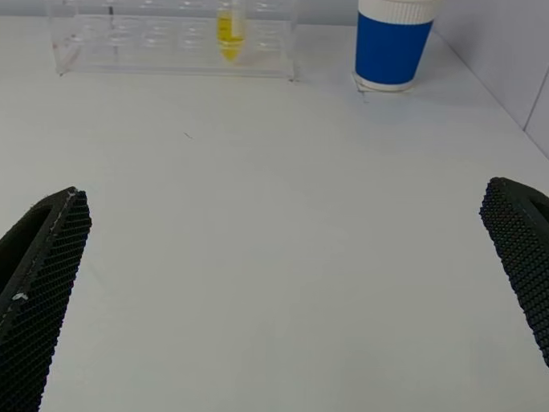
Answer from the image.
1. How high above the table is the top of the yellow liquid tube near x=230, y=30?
Its top is 0.056 m up.
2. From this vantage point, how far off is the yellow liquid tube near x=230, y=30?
About 0.502 m from the camera.
